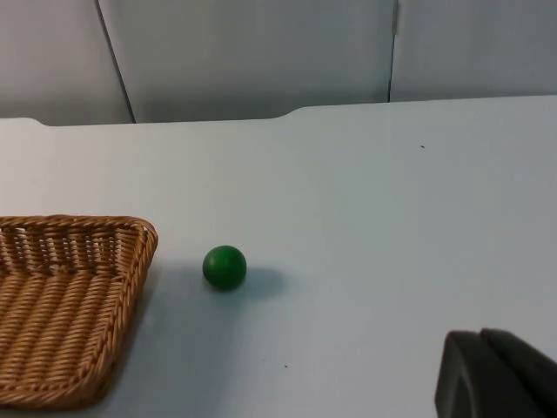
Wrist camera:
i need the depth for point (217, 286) approximately 530 millimetres
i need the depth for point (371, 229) approximately 591 millimetres
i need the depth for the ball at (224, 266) approximately 520 millimetres
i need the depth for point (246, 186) approximately 667 millimetres
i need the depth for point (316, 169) approximately 681 millimetres
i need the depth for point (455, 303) approximately 506 millimetres
